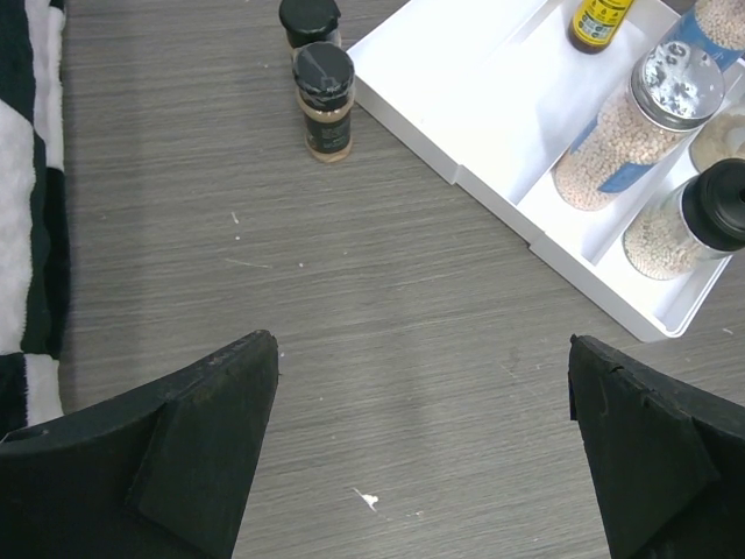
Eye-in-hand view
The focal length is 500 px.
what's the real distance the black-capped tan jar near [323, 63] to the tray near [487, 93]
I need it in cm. Roughly 18.2 centimetres in a straight line.
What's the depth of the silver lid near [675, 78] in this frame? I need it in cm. It's roughly 30.7 centimetres from the lens.
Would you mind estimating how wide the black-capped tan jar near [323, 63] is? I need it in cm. Something like 3.8 centimetres.
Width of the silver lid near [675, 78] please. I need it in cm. About 5.4 centimetres.
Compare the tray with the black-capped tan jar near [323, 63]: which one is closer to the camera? The black-capped tan jar, I think.
